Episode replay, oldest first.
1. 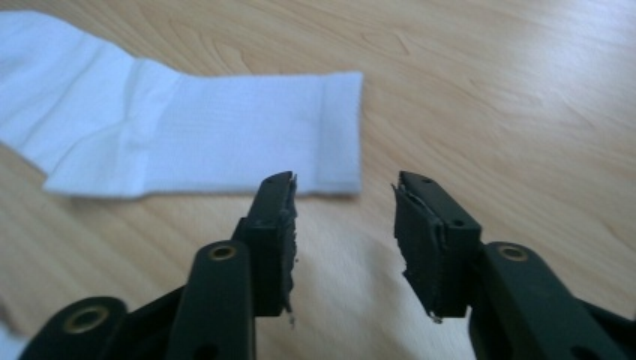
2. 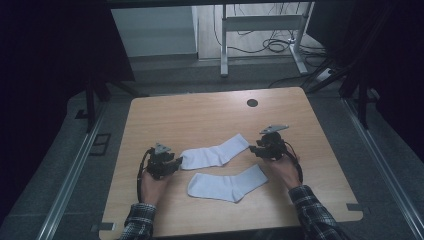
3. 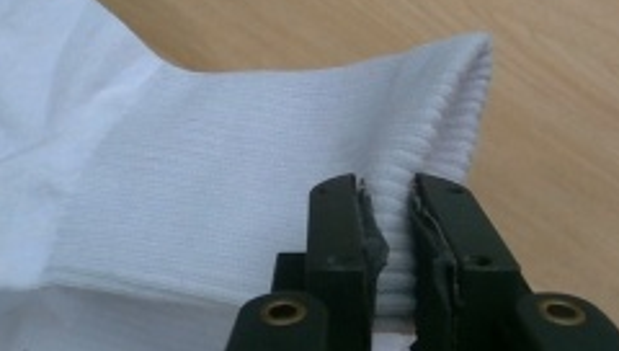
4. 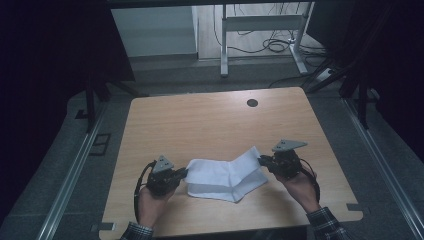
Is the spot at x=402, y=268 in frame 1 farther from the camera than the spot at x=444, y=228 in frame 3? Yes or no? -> yes
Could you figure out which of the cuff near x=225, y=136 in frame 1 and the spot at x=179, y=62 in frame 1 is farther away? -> the spot at x=179, y=62 in frame 1
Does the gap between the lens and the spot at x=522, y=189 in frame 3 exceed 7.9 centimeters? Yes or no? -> yes
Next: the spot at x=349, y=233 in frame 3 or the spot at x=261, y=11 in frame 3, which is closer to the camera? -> the spot at x=349, y=233 in frame 3
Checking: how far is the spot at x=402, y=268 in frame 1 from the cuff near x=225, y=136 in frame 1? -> about 10.4 centimeters
